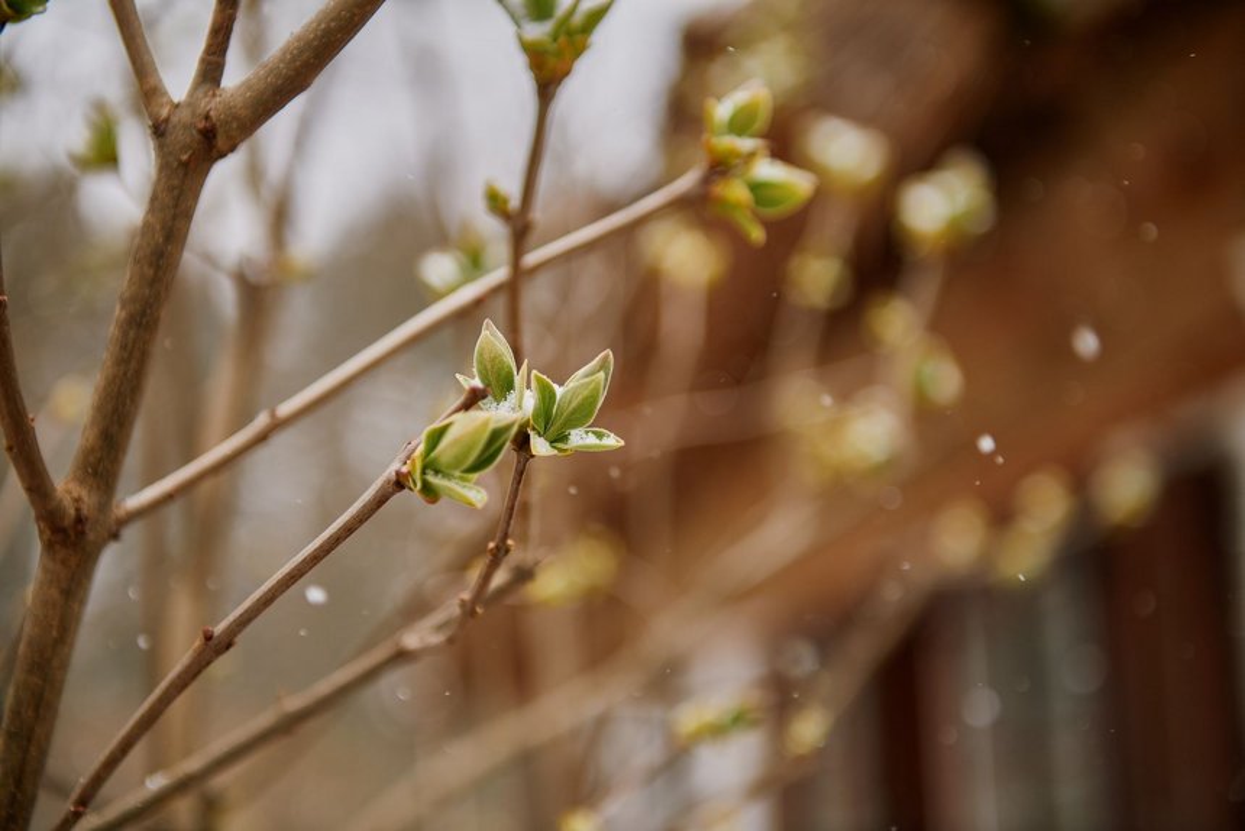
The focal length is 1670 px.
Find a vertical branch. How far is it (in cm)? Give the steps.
Position in the image: (524, 217)
Edge pixels: (516, 356), (545, 84)
Size in the image = sqrt((545 - 516)^2 + (356 - 84)^2) = 274 px
True size: about 6.2 cm
Depth = focal length * true size / size in the image = 1670 * 6.2 / 274 = 37.8 cm
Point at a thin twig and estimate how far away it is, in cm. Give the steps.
Position in the image: (397, 342)
Edge pixels: (115, 520), (697, 168)
Size in the image = sqrt((697 - 115)^2 + (520 - 168)^2) = 680 px
True size: about 15.5 cm
Depth = focal length * true size / size in the image = 1670 * 15.5 / 680 = 38.1 cm
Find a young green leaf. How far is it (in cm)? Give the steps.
Position in the image: (495, 362)
Edge pixels: (485, 320), (503, 400)
Size in the image = sqrt((503 - 485)^2 + (400 - 320)^2) = 82 px
True size: about 1.5 cm
Depth = focal length * true size / size in the image = 1670 * 1.5 / 82 = 30.5 cm
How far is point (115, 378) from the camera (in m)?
0.331
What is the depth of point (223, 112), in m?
0.324
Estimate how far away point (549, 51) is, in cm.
35.4
